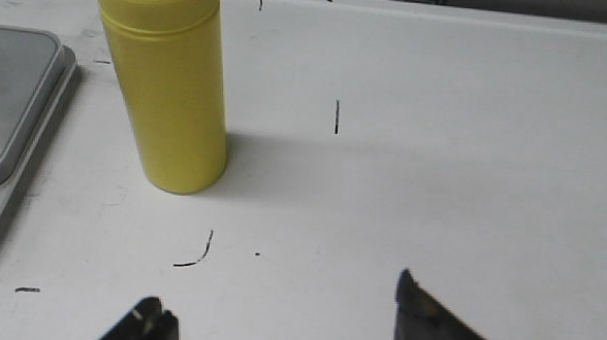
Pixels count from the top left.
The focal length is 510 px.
Q1. If the camera were rotated 180 degrees about its viewing axis, would the bottle seen at (158,1) appear to the left of the gripper?
A1. No.

Q2. If the image were cropped to keep only x >= width / 2, would the bottle seen at (158,1) be cut out?
A2. Yes.

Q3. Is the silver digital scale seen at (9,74) closer to the right or left edge of the photo?
A3. Left.

